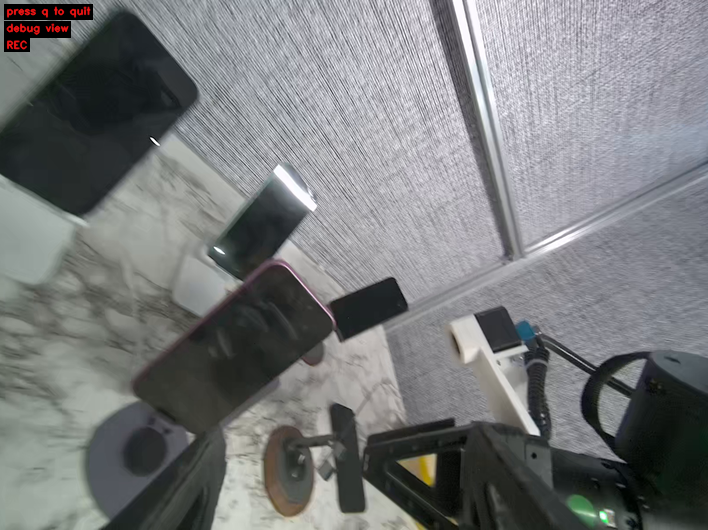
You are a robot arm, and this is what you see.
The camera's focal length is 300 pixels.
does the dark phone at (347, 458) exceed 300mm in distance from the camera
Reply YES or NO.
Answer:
YES
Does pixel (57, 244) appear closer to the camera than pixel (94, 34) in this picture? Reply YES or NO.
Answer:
NO
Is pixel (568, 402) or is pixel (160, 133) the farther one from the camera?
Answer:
pixel (568, 402)
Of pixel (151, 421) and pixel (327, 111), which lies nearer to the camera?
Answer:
pixel (151, 421)
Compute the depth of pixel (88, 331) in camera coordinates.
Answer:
approximately 227mm
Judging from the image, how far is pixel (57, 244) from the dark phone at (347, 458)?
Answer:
approximately 436mm
